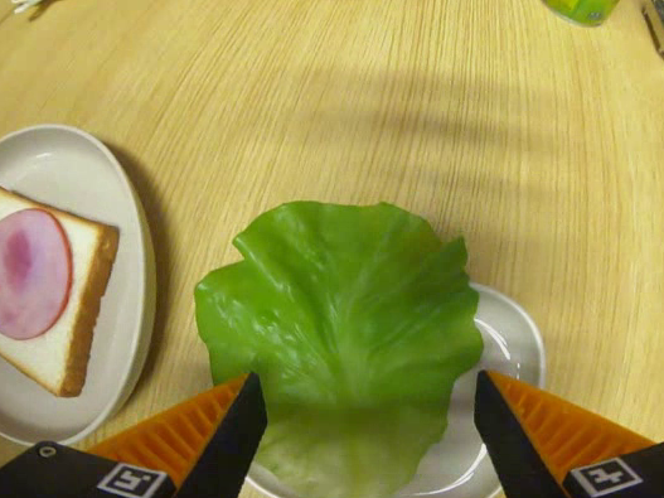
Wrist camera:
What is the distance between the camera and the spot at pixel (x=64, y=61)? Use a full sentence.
The camera is separated from the spot at pixel (x=64, y=61) by 10.4in.
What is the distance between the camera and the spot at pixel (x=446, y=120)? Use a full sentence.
The camera is separated from the spot at pixel (x=446, y=120) by 9.1in.
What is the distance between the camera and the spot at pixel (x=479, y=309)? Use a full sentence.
The camera is separated from the spot at pixel (x=479, y=309) by 7.3in.
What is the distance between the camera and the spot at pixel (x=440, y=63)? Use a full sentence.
The camera is separated from the spot at pixel (x=440, y=63) by 9.6in.
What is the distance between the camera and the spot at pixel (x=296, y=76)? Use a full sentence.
The camera is separated from the spot at pixel (x=296, y=76) by 9.6in.
